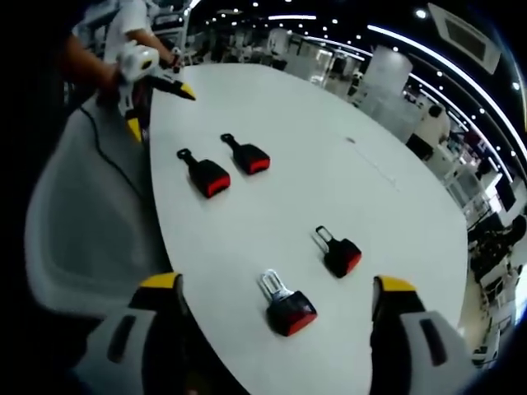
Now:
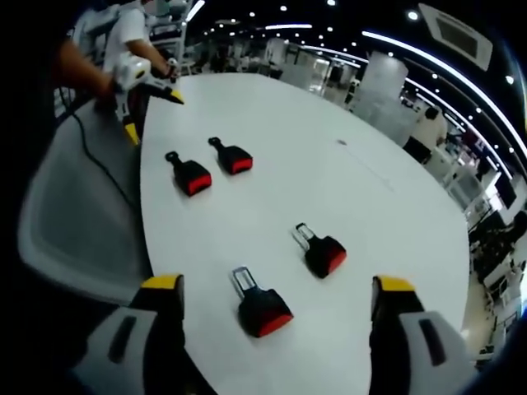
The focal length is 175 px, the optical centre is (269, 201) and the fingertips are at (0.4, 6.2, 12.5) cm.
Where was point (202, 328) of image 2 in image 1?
[229, 329]
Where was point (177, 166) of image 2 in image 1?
[192, 166]
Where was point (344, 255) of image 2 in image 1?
[360, 256]
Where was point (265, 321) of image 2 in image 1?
[293, 321]
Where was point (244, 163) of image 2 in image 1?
[261, 163]
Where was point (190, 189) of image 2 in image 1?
[209, 191]
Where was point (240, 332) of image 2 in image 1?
[269, 332]
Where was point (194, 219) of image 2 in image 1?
[215, 222]
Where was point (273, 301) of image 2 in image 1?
[300, 302]
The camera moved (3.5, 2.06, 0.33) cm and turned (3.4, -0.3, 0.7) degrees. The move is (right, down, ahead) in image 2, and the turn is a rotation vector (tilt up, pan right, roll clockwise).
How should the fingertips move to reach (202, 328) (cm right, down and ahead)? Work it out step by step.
In image 1: (229, 329)
Lens distortion: too large to triangulate
Estimated depth ~ 15.1 cm
Right of the camera ~ -7.8 cm
Down from the camera ~ 14.7 cm
Offset = (right, down, depth) - fingertips = (-7.8, 14.7, 15.1) - (0.4, 6.2, 12.5) = (-8.2, 8.5, 2.6) cm
Is that point where the fingertips would close? no
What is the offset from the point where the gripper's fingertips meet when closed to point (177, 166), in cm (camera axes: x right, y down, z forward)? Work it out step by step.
In image 1: (192, 166)
Lens distortion: too large to triangulate
Estimated depth ~ 28.4 cm
Right of the camera ~ -16.9 cm
Down from the camera ~ -6.5 cm
Offset = (right, down, depth) - fingertips = (-16.9, -6.5, 28.4) - (0.4, 6.2, 12.5) = (-17.3, -12.7, 15.9) cm
Is that point where the fingertips would close? no
